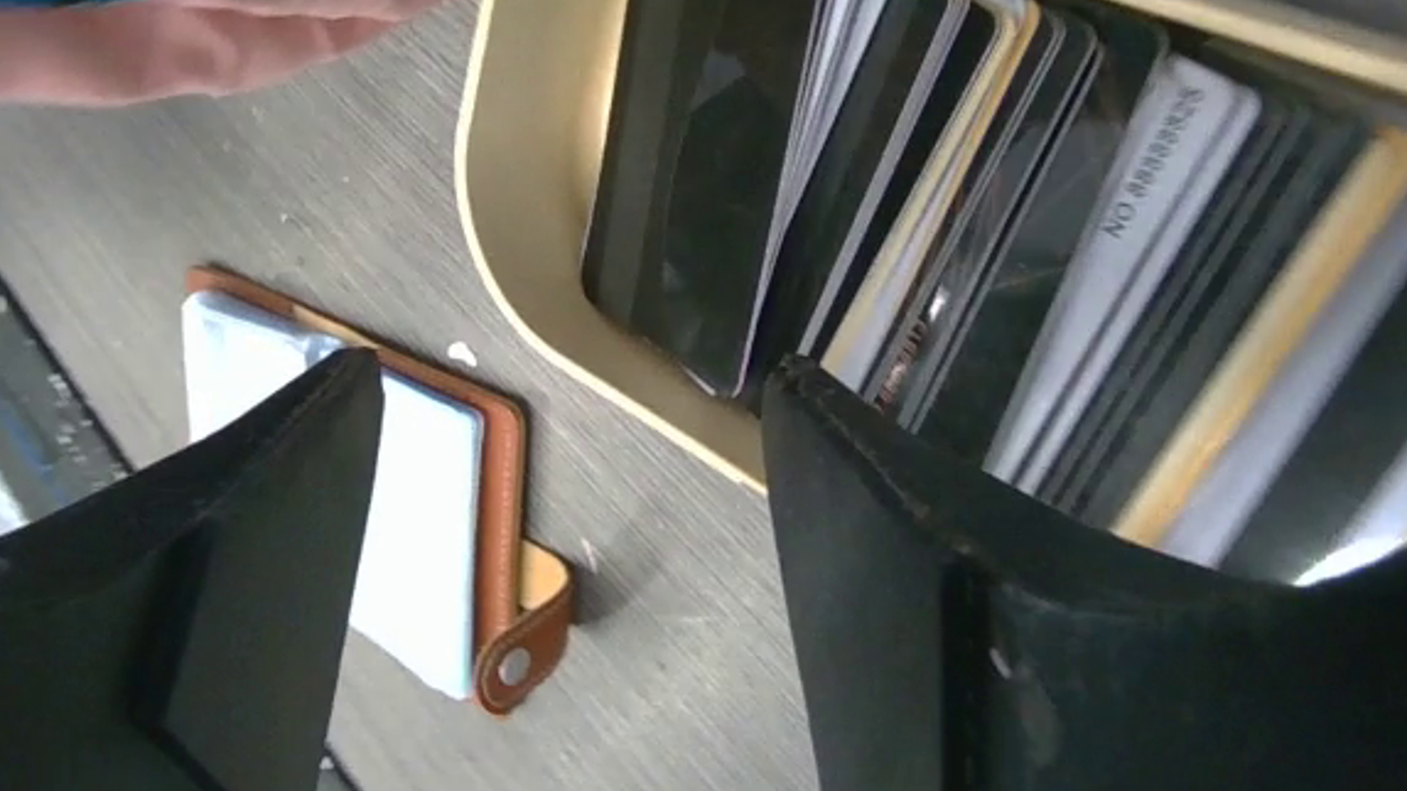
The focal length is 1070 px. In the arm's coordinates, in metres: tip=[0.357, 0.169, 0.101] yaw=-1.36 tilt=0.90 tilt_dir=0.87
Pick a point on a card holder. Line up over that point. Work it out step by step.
Card holder: at (524, 576)
Where the gripper would land: (755, 296)
Gap right in the picture ≈ -0.091 m
Gap up in the picture ≈ -0.103 m
Picture right, in the arm's axes = (cos(yaw), sin(yaw)) = (cos(-1.36), sin(-1.36)) = (0.209, -0.978)
Picture up, in the arm's axes = (-sin(yaw), cos(yaw)) = (0.978, 0.209)
Move = gap right × picture right + gap up × picture up = -0.091 × (0.209, -0.978) + (-0.103) × (0.978, 0.209) = (-0.120, 0.067) m
Goal = tip + move = (0.357, 0.169) + (-0.120, 0.067) = (0.237, 0.236) m
Length of the move = √((-0.120)² + 0.067²) = 0.137 m
Already lined up (within 0.02 m)? 0.137 ≥ 0.02, so no
